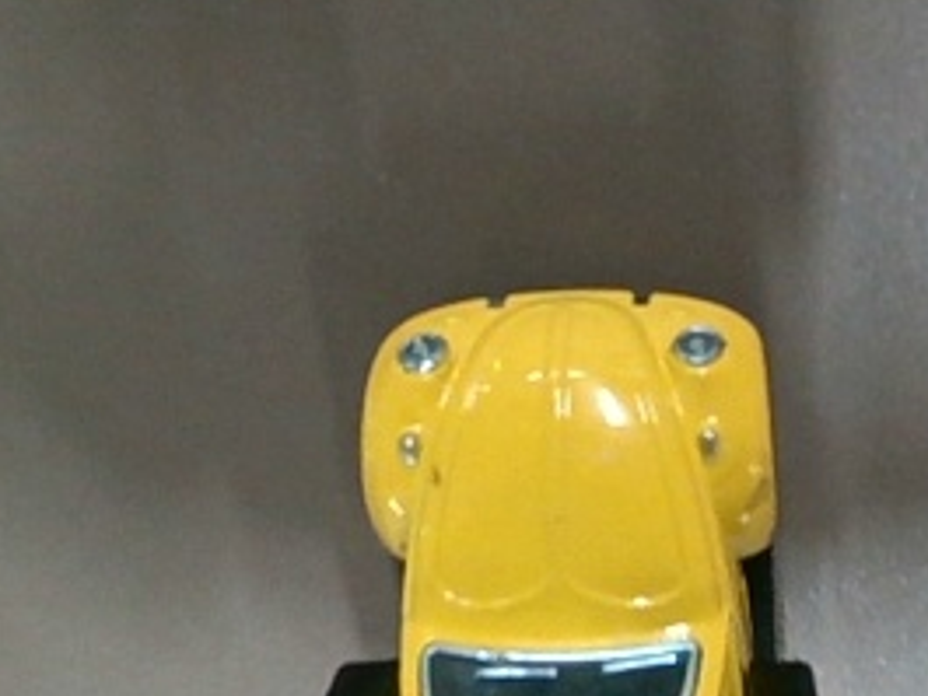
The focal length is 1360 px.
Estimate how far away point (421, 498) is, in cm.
14.4
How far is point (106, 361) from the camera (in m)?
0.174
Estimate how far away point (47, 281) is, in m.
0.173
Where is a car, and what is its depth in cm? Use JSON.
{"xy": [565, 687], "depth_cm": 13.6}
